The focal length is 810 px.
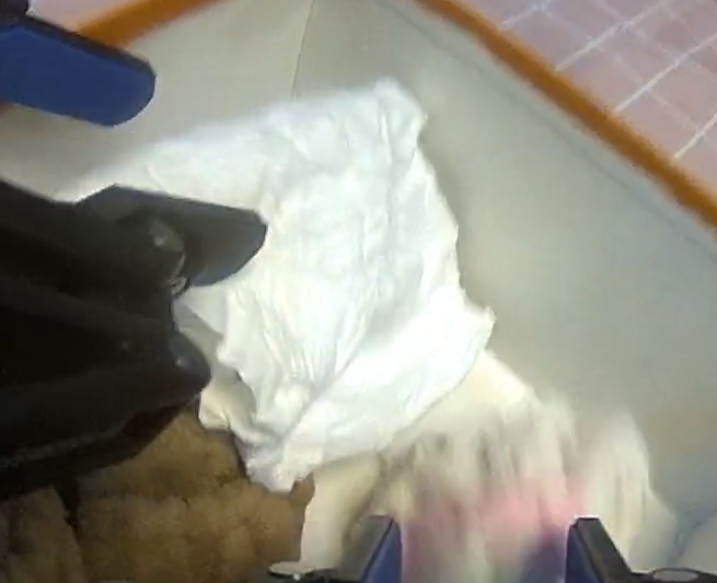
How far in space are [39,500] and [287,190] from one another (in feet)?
0.29

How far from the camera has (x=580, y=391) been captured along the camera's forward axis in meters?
0.27

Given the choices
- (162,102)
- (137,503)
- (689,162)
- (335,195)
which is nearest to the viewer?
(137,503)

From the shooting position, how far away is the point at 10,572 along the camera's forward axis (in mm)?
140

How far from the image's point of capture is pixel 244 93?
26.2 centimetres

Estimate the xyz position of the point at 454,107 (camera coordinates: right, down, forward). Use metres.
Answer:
(0.029, -0.057, 0.250)

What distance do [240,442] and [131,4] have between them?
11.3 cm

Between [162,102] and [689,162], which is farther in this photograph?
[689,162]

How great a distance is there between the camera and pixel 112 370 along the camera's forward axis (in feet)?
0.37

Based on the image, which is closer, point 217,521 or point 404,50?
point 217,521

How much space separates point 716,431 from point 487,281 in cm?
9.1

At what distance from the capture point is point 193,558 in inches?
6.96

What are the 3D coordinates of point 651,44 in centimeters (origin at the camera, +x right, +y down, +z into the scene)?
(17.0, -15.0, 45.2)

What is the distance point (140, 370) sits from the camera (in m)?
0.12

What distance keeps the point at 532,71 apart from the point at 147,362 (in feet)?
0.50

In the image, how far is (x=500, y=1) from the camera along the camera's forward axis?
1.443 feet

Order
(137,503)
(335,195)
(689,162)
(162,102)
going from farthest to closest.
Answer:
(689,162) → (162,102) → (335,195) → (137,503)

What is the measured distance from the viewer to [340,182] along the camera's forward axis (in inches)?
7.81

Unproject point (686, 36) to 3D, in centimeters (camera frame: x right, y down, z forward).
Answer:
(20.0, -16.3, 46.8)

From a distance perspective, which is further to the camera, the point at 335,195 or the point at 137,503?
the point at 335,195

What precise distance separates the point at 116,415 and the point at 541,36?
1.234ft

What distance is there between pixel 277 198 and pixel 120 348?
7.9 cm

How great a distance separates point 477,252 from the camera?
0.897 ft
